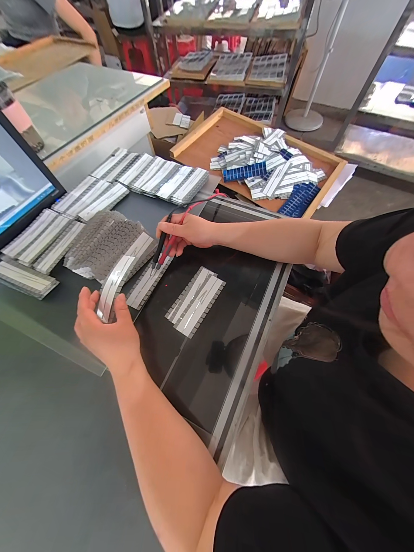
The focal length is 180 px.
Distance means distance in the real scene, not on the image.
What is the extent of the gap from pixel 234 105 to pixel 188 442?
2816mm

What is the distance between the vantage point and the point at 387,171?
4.893 ft

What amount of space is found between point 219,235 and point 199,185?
0.210 m

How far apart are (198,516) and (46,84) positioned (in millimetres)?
1916

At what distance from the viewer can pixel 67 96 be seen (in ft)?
3.773

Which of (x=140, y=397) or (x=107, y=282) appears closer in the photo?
(x=140, y=397)

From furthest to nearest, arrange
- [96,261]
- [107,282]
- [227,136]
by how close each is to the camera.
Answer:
[227,136]
[96,261]
[107,282]

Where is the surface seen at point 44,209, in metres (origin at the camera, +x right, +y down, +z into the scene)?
(-0.384, -0.158, 0.435)

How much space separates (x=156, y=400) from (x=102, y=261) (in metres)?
0.258

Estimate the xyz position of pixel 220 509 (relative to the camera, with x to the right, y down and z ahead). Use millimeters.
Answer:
(14, 245, 193)

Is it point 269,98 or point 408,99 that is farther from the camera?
point 269,98

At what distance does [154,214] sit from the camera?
0.469m

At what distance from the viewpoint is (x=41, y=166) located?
15.89 inches

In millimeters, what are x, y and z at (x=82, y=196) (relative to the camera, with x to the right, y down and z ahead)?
(-314, -200, 464)

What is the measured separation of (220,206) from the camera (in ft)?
1.553

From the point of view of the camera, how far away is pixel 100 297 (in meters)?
0.311

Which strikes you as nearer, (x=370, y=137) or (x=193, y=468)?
(x=193, y=468)

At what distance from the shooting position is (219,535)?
0.171 metres

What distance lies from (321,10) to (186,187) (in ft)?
6.655

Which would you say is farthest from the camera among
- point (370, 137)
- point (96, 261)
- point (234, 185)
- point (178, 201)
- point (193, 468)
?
point (370, 137)

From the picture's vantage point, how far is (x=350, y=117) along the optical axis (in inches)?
54.35

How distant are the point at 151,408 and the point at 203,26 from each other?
226.0cm

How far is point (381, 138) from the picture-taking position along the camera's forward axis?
1.896 m
